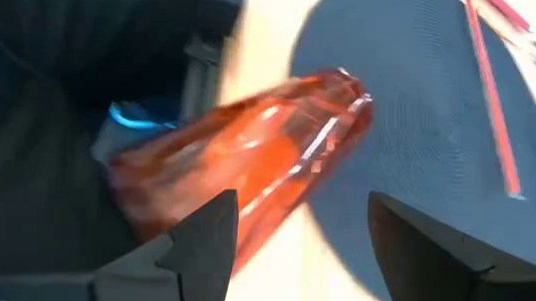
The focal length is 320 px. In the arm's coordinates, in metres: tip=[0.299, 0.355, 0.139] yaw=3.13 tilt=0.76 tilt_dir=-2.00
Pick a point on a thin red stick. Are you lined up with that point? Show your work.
Thin red stick: at (496, 113)
Where the gripper would land if lowered vertically: (222, 228)
Error right in the picture ≈ 0.310 m
Error up in the picture ≈ 0.138 m
Picture right, in the arm's axes = (cos(yaw), sin(yaw)) = (cos(3.13), sin(3.13)) = (-1.000, 0.012)
Picture up, in the arm's axes = (-sin(yaw), cos(yaw)) = (-0.012, -1.000)
Move = error right · picture right + error up · picture up = 0.310 · (-1.000, 0.012) + 0.138 · (-0.012, -1.000) = (-0.312, -0.134) m
Goal = tip + move = (0.299, 0.355) + (-0.312, -0.134) = (-0.013, 0.221) m
Distance to move = √((-0.312)² + (-0.134)²) = 0.340 m
Lined up (within 0.02 m)? 0.340 ≥ 0.02, so no
